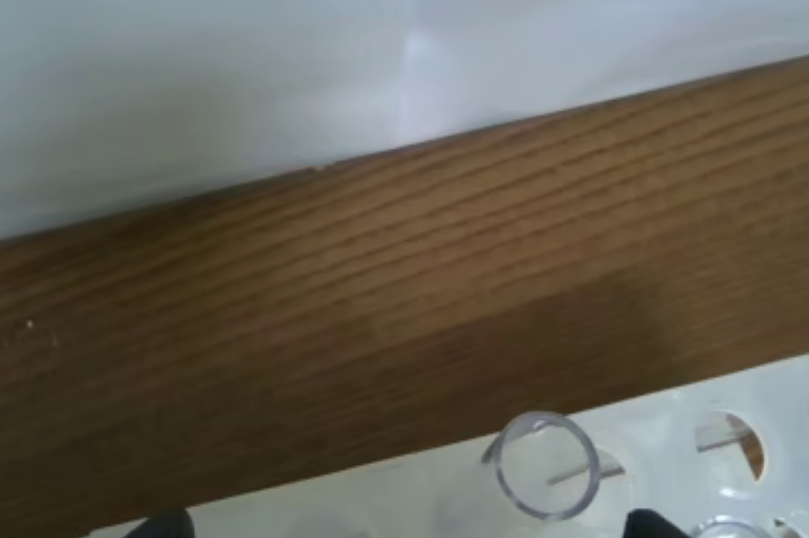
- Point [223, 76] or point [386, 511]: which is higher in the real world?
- point [386, 511]
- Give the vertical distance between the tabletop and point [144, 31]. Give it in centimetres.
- roughly 8.1 centimeters
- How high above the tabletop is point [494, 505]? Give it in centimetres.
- roughly 9.0 centimeters
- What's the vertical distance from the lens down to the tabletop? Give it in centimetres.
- roughly 24.1 centimeters
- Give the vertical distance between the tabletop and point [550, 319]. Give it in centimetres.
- roughly 0.0 centimeters
